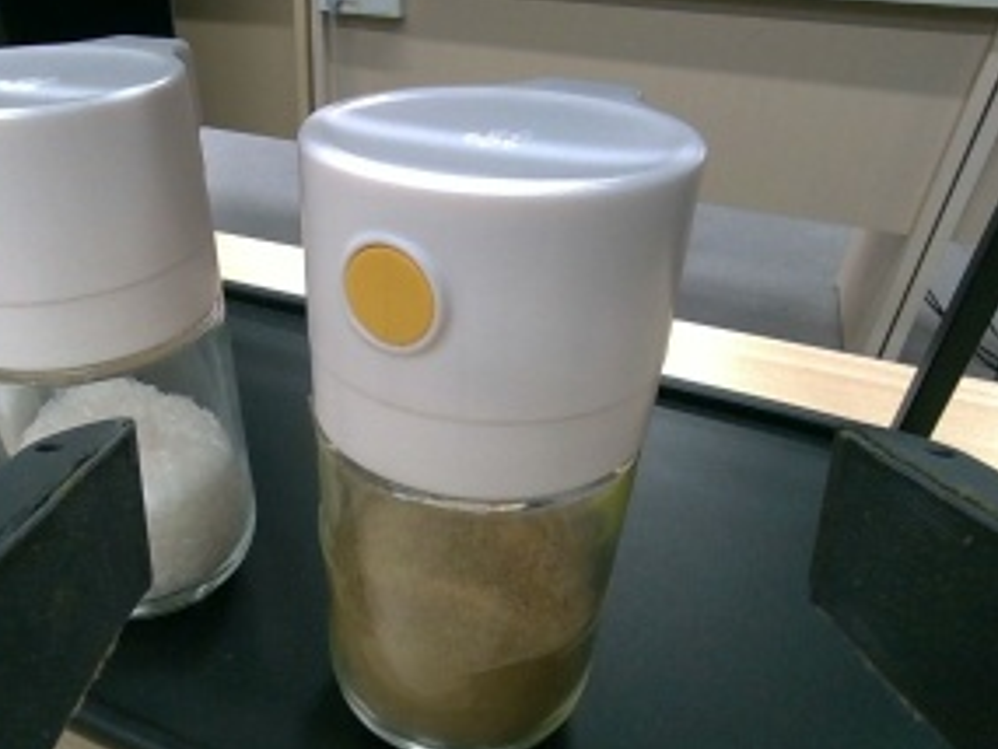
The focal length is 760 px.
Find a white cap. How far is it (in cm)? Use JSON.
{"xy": [499, 197], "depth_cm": 9.2}
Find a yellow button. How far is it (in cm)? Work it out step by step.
Pixel: (386, 285)
Endpoints: (390, 250), (390, 344)
Size in pixels = 344 - 250 = 94 px
Actual size ~ 1.3 cm
Distance from the camera = focal length * actual size / size in pixels = 760 * 1.3 / 94 = 10.5 cm
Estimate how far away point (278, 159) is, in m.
2.600
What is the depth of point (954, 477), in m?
0.080
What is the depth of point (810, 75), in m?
1.269
